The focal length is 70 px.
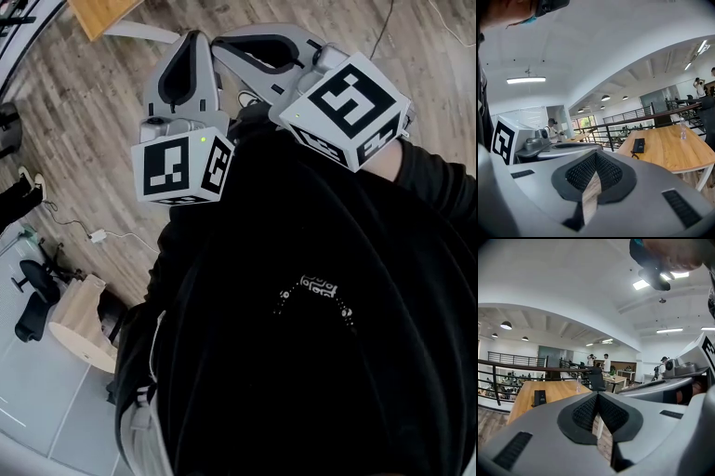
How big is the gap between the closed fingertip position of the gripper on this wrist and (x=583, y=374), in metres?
3.392

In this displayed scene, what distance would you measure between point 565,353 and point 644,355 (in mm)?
7025

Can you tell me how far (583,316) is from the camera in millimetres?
1651

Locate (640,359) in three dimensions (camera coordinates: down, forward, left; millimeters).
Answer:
(107, 4188, -2907)

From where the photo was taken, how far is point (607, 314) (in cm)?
225.1

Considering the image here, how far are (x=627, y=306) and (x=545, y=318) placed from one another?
193.11 inches

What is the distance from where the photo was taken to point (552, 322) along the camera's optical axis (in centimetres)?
424.0

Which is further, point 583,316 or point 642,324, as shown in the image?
point 642,324

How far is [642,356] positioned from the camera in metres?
4.132

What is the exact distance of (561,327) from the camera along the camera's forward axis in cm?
488.1

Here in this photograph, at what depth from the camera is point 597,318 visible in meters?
1.963

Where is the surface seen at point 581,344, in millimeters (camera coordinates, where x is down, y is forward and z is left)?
(-1349, 7275, 1547)

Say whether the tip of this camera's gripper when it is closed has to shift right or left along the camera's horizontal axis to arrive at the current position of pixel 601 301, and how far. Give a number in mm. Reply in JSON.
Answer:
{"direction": "right", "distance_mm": 163}

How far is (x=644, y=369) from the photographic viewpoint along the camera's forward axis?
3990mm

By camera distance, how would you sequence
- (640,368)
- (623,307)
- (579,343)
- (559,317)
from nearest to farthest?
(559,317) < (623,307) < (640,368) < (579,343)

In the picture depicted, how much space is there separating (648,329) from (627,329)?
1.612m

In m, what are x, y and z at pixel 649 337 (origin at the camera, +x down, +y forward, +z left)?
(-1.341, 3.837, -3.516)

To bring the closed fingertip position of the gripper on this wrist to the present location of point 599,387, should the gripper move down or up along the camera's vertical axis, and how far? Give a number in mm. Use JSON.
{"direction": "down", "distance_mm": 672}

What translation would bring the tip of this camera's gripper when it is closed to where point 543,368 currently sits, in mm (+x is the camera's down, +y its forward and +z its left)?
(161, 1098, 1058)

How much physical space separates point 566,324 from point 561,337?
8.232 feet

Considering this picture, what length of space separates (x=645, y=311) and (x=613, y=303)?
139.9 cm

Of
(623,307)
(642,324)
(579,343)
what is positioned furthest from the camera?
(579,343)

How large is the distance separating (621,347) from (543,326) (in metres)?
6.599

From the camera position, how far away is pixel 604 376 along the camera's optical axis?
2.204 m

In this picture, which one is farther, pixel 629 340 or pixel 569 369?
pixel 629 340

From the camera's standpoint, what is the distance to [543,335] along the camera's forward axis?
534.4 centimetres

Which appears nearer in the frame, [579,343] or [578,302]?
[578,302]
